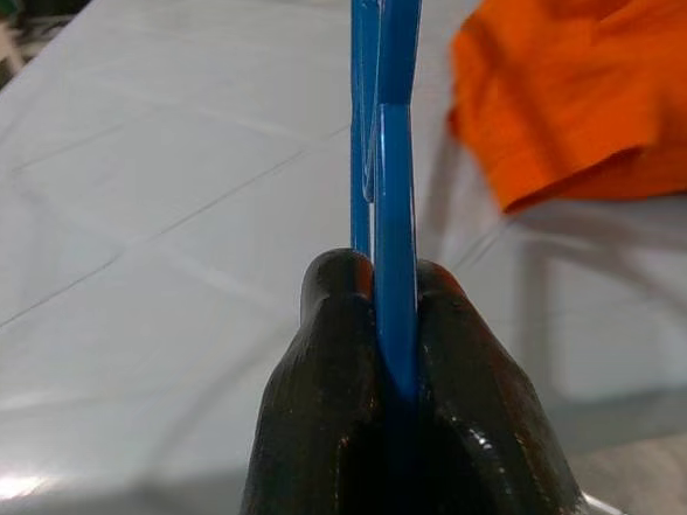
* **farther-by point (576, 251) vs the blue bar at (395, 264):** 4.6 in.
* **point (456, 201)-point (153, 398) closer to camera:** Point (153, 398).
* **point (6, 147) or point (522, 50) nearer camera:** Point (522, 50).
* **camera-to-point (296, 218) distance:** 8.3 in.
* **estimated 3D distance, point (153, 398) to the blue bar at (395, 264):** 4.2 in.
* **point (608, 271) depth value:** 7.1 in.
* **point (576, 251) / point (296, 218) distance:** 4.6 in.
